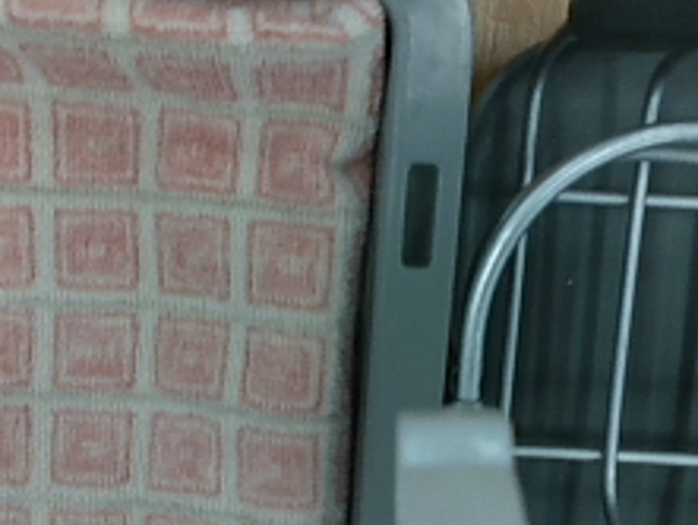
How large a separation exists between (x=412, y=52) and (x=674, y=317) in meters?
0.144

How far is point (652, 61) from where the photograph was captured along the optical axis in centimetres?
28.1

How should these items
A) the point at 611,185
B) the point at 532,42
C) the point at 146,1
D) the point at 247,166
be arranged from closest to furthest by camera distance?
the point at 146,1 → the point at 247,166 → the point at 611,185 → the point at 532,42

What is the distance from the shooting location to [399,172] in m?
0.191

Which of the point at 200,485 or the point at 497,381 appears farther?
the point at 497,381

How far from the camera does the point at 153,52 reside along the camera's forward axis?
18.5 cm

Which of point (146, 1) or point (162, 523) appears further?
point (162, 523)

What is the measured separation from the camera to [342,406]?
8.20 inches

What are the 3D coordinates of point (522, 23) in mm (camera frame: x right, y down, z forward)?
(54, -75, 304)

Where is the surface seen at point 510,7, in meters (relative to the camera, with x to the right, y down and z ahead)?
(0.050, -0.079, 0.303)

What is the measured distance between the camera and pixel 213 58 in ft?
0.609

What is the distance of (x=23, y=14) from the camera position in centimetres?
18.3

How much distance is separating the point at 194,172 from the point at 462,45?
0.204 ft

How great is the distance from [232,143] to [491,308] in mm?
103

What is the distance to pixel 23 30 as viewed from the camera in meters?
0.185

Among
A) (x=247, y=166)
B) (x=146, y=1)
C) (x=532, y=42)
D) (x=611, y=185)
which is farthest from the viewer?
(x=532, y=42)

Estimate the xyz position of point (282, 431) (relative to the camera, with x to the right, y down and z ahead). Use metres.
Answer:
(-0.014, 0.037, 0.208)

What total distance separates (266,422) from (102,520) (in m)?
0.047

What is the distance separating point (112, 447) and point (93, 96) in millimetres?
78

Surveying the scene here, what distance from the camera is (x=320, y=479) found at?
0.210 m

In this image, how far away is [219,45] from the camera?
183 mm

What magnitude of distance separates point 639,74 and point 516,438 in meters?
0.113
